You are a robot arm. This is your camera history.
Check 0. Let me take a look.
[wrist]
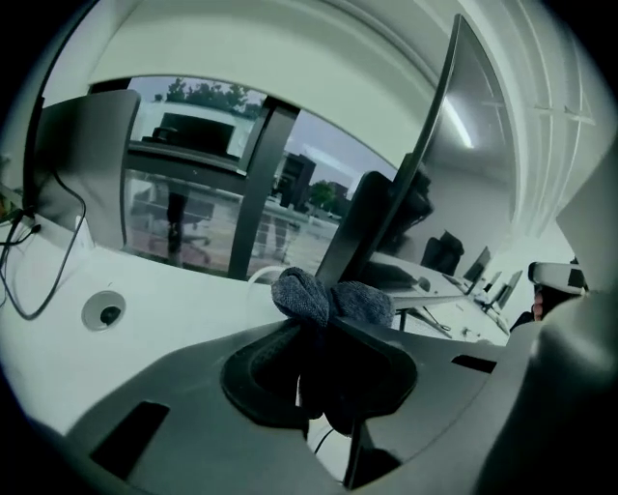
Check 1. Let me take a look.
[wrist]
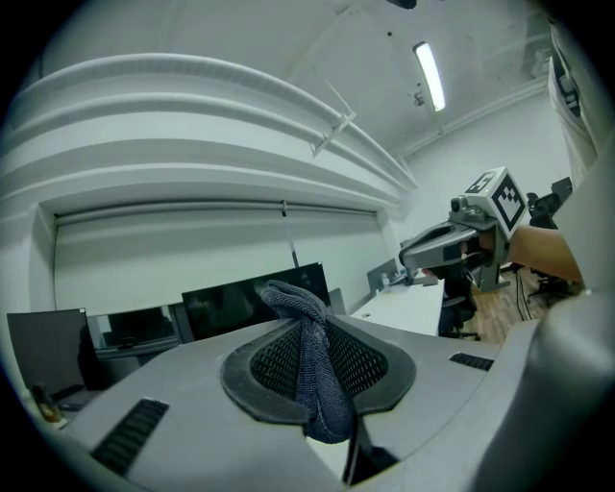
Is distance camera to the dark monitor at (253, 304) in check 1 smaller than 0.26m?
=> No
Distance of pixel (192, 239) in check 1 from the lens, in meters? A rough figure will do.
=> 0.76m
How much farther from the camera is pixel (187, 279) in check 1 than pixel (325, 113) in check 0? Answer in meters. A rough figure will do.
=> 0.32m
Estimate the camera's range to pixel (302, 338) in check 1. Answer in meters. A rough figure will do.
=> 0.09m
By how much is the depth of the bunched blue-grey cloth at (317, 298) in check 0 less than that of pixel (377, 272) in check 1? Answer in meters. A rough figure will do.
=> 1.27m
